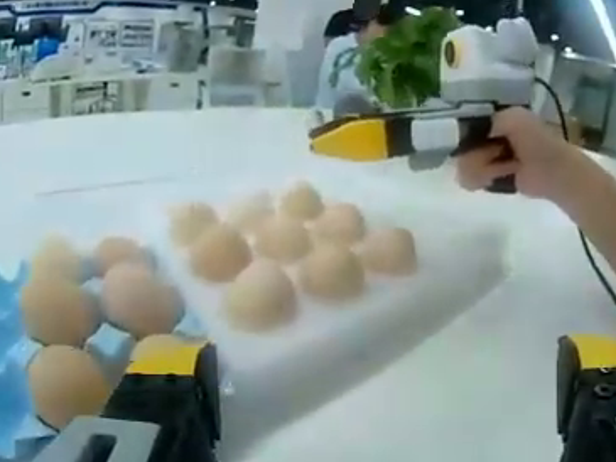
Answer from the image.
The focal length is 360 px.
**please estimate depth for the potted green plant at 407,56
[m] Reply in plain English.**
It's roughly 0.648 m from the lens.

**Can you see whether the point at 422,420 or the point at 439,145 is farther from the camera? Reply in plain English.**
It's the point at 439,145.

**Can you tell if the point at 476,127 is more than 0.5 m away from the camera?**
No

**camera-to-point at 262,27 minus camera-to-point at 167,302? [m] Reply in plain English.**
3.268 m more distance.

**Need to know if the point at 235,302 is further from the camera than the point at 513,312.**
No

**distance the point at 439,145 and the potted green plant at 407,56
[m] Reply in plain English.**
0.521 m or so.

